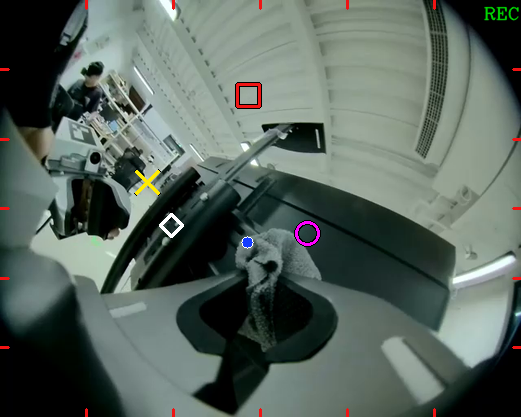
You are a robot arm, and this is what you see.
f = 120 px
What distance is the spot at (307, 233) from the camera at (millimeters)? 229
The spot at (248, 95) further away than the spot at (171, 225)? Yes
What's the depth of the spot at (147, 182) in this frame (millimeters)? 3481
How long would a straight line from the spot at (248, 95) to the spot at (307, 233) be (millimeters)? 2113
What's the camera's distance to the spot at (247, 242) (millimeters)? 108
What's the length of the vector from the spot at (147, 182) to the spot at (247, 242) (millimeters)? 5424
